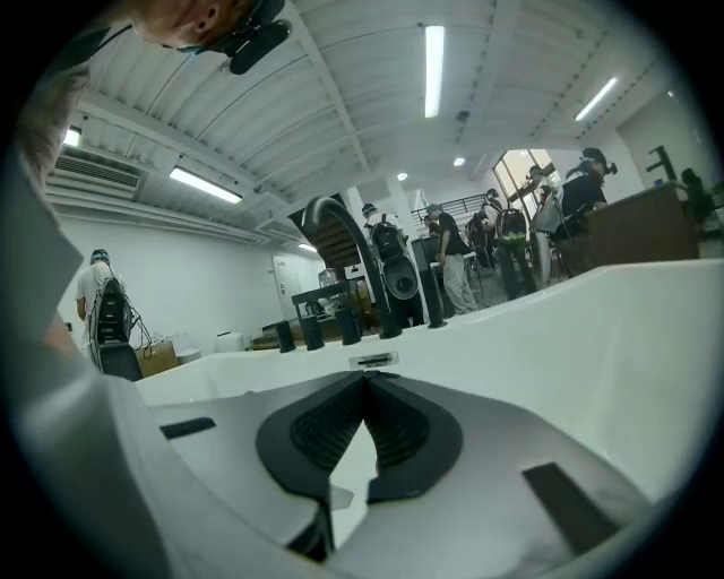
Euclidean distance the point at (x=239, y=212) to the plate at (x=372, y=360) (m)	4.00
the point at (x=289, y=240) to the point at (x=413, y=364) dist (m)	4.90
range the point at (x=224, y=325) to the point at (x=327, y=288) (m)	2.36
